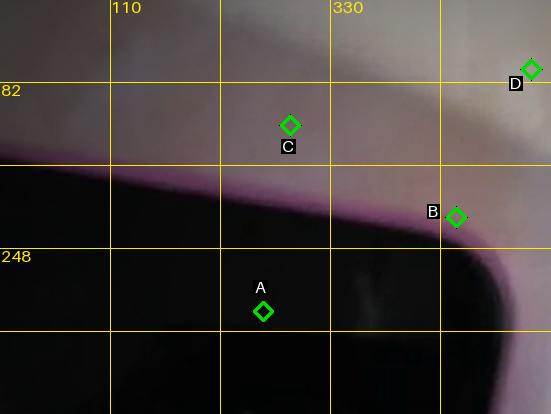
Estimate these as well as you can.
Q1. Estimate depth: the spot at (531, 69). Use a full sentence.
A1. The photo places the spot at (531, 69) at a depth of 13.6 centimeters.

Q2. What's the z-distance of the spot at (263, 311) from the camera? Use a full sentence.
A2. Seen from the camera, the spot at (263, 311) lies at a depth of 12.6 centimeters.

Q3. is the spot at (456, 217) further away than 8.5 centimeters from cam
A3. yes

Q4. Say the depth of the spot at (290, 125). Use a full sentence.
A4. In this image, the depth of the spot at (290, 125) is roughly 15.7 centimeters.

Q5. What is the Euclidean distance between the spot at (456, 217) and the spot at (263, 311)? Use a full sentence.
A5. The 3D distance between the spot at (456, 217) and the spot at (263, 311) comes to 3.1 centimeters.

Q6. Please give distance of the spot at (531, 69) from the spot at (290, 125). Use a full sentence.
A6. The real-world distance between the spot at (531, 69) and the spot at (290, 125) is approximately 3.8 centimeters.

